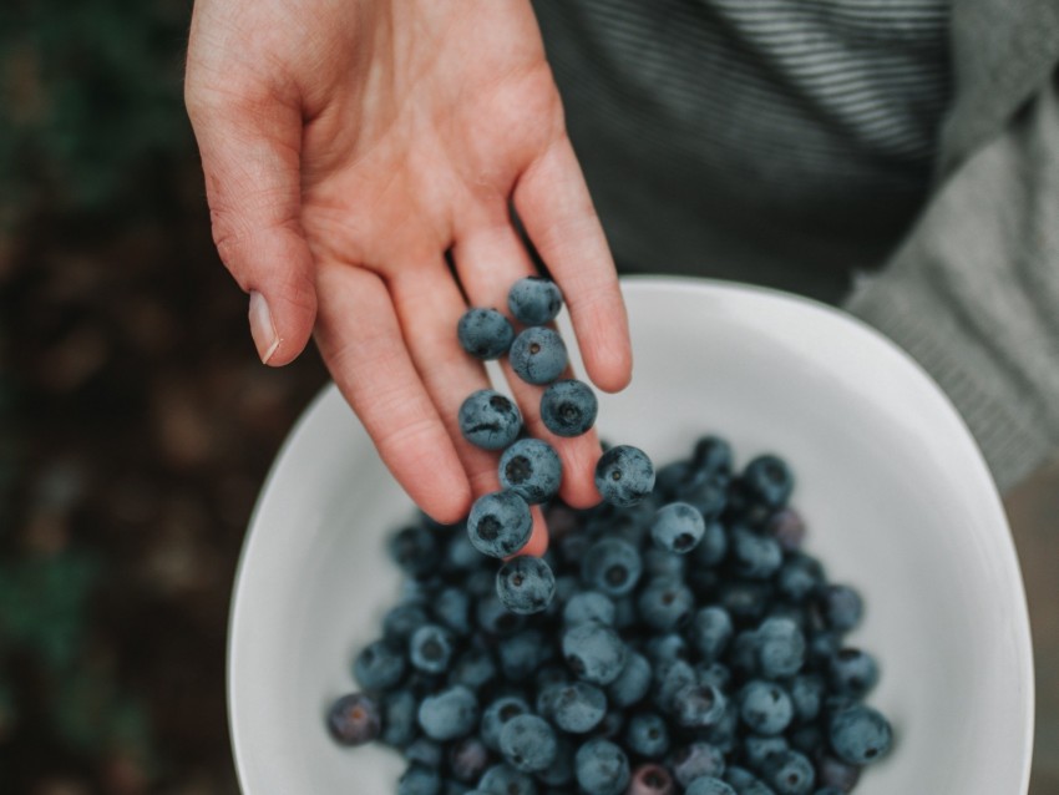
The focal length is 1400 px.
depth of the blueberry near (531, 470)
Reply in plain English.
The blueberry near (531, 470) appears at a camera distance of 317 mm.
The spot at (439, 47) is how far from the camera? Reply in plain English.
The camera is separated from the spot at (439, 47) by 350 mm.
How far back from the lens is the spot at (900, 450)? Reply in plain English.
The distance between the lens and the spot at (900, 450) is 340 mm.
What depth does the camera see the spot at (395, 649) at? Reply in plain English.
The spot at (395, 649) is at a depth of 345 mm.
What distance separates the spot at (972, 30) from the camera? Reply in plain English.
Looking through the camera, the spot at (972, 30) is about 335 mm away.
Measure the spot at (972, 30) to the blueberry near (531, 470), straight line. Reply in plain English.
A straight line from the spot at (972, 30) to the blueberry near (531, 470) would be 149 mm long.
